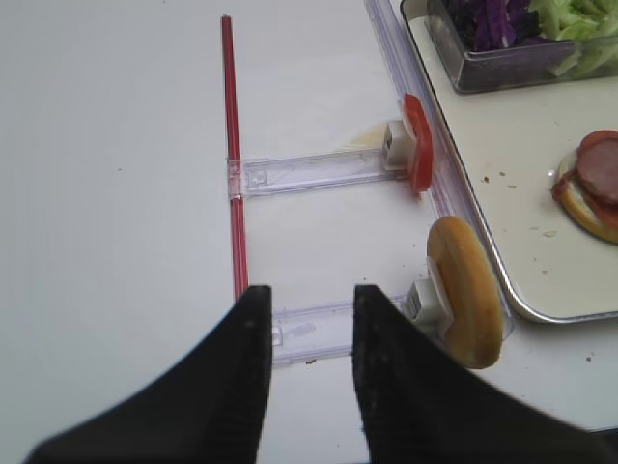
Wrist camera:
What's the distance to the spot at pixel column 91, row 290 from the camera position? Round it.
36 centimetres

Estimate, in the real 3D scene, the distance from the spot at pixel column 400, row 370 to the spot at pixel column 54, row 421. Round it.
31 centimetres

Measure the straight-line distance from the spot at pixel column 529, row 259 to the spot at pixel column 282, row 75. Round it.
28 centimetres

